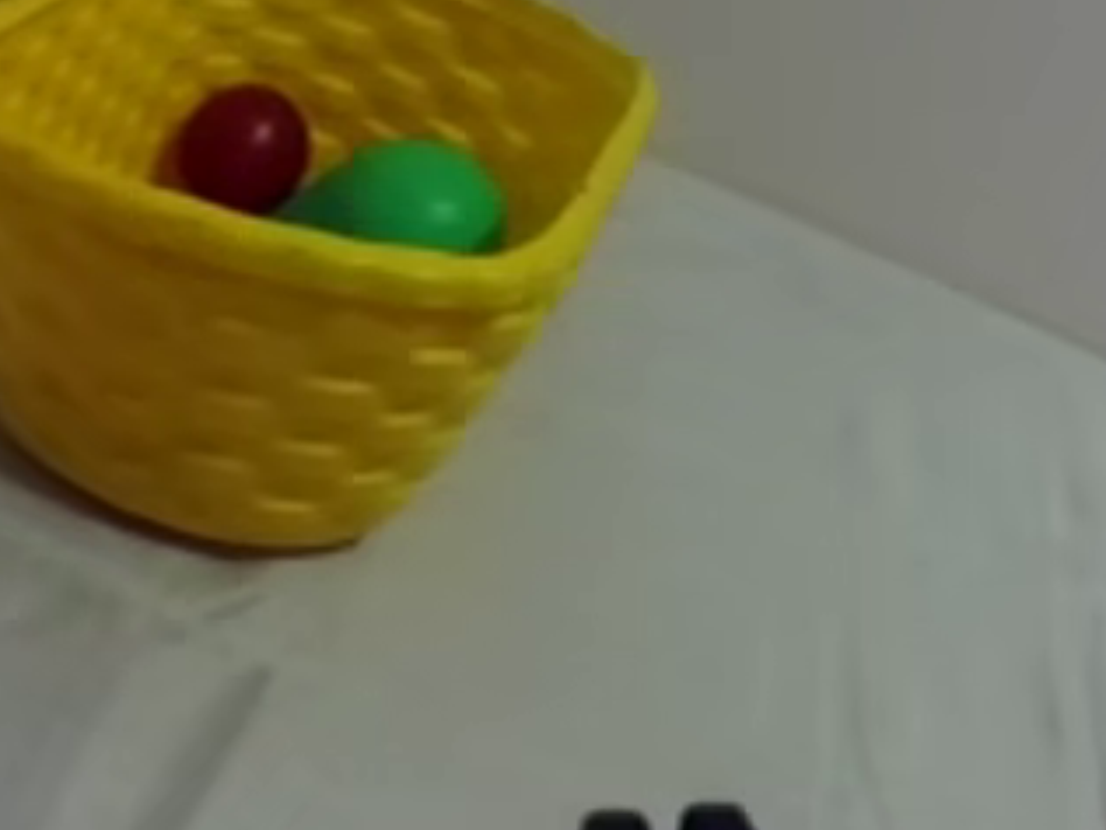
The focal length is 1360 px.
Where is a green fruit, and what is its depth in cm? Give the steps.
Location: (397, 194)
Edge pixels: (315, 177), (506, 205)
Size in pixels = √((506 − 315)² + (205 − 177)²) = 193 px
True size ≈ 6.3 cm
Distance = focal length × true size / size in pixels = 1360 × 6.3 / 193 = 44.4 cm
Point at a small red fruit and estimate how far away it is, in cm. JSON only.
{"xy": [239, 141], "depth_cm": 43.9}
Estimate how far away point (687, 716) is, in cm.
37.4
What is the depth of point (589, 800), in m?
0.340
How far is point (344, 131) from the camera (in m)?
0.481
